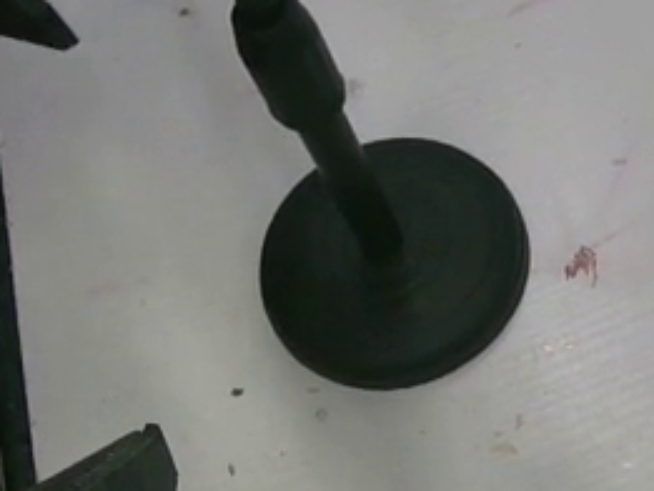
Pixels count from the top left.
Which is nearer to the camera, would you say: the point at (174, 201) or the point at (590, 239)?
The point at (590, 239).
Find the depth of the point at (612, 216). Use cm.
38.5 centimetres.
Estimate the distance from the camera to the point at (362, 379). Use cm.
37.5 centimetres.
From the camera, how far is the point at (124, 126) (cm)?
48.7 centimetres.
please estimate depth for the point at (620, 141)
Use cm.
40.2 centimetres.
Given 70 centimetres, is the point at (417, 291) nearer the camera than that?
Yep.
